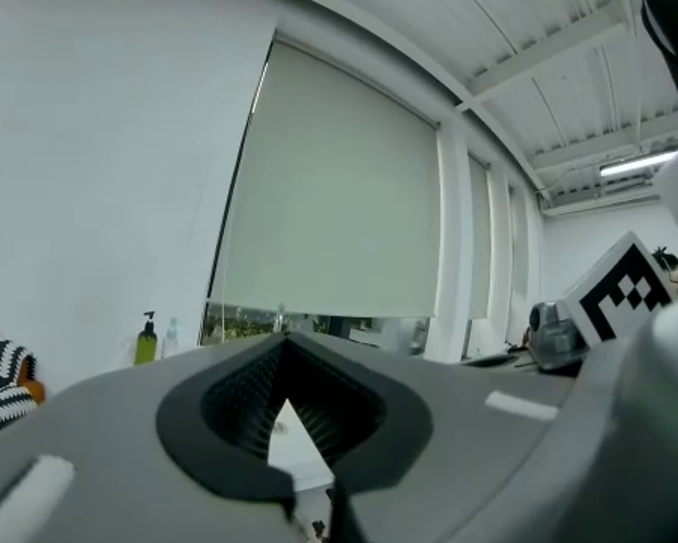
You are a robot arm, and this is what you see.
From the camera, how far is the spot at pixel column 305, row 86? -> 1043 mm
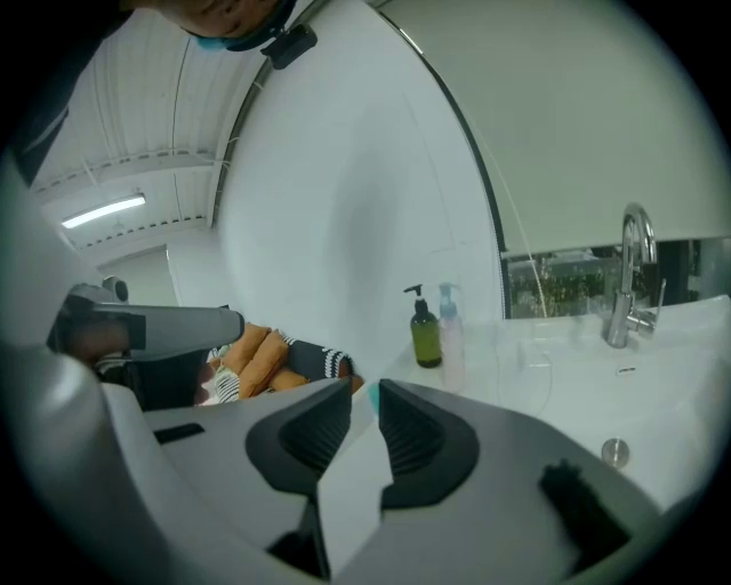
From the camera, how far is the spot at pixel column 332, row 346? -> 836 mm
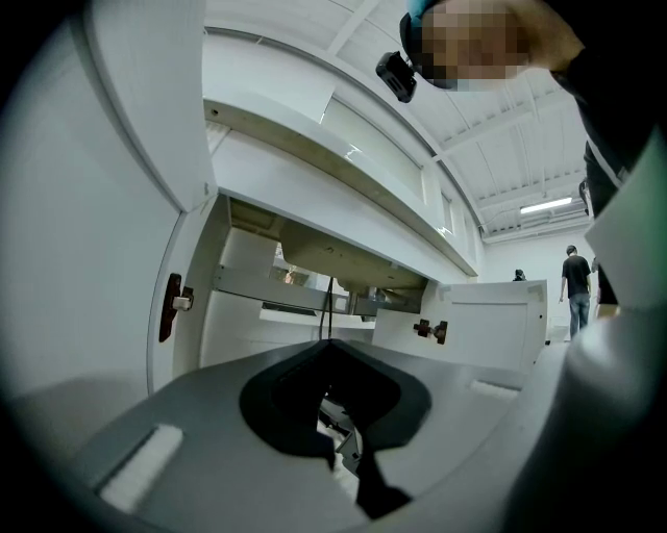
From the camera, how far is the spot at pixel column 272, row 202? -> 177 mm
